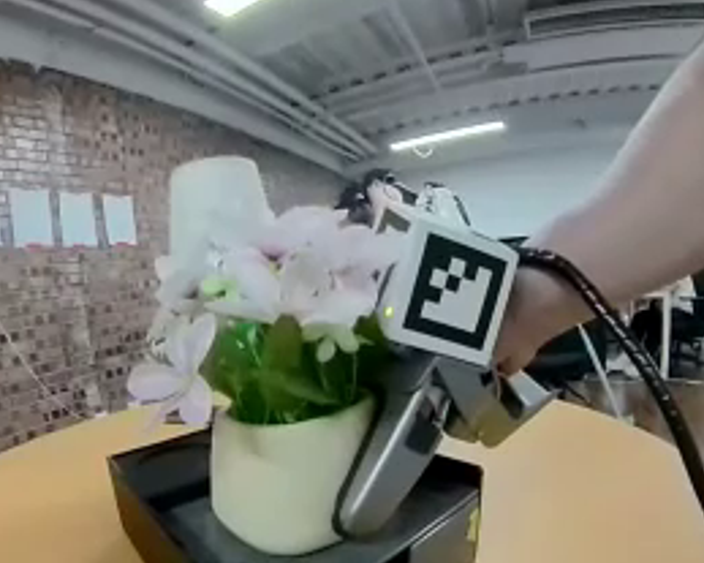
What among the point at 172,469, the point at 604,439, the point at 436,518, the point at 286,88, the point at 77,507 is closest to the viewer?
the point at 436,518

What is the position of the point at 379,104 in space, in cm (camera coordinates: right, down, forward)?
(31.4, -178.0, 418.6)

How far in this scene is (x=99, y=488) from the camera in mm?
389

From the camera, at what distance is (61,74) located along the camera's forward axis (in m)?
1.87

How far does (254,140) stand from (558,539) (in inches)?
149.96

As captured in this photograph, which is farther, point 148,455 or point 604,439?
point 604,439

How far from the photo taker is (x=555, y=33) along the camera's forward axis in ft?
9.52

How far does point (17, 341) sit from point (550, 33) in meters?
3.94

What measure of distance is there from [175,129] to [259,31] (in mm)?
921

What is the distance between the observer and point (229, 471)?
0.684 feet

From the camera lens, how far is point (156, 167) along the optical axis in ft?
8.19

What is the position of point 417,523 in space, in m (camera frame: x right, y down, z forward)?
(0.048, 0.150, 0.235)

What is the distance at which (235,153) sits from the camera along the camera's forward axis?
333.9 centimetres

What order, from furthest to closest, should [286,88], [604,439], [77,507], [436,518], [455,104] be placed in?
[455,104], [286,88], [604,439], [77,507], [436,518]

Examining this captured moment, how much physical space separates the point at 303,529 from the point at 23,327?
2001 millimetres

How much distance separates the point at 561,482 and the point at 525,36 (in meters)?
3.49

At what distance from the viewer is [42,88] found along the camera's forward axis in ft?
5.76

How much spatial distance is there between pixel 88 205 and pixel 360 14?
2.05 metres

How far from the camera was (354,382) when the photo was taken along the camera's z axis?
23.8 centimetres

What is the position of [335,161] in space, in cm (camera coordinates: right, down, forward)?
(-17.1, -148.2, 515.2)

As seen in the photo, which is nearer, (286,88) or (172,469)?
(172,469)

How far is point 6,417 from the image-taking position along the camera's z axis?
1.35 meters

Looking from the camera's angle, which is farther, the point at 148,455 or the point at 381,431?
the point at 148,455
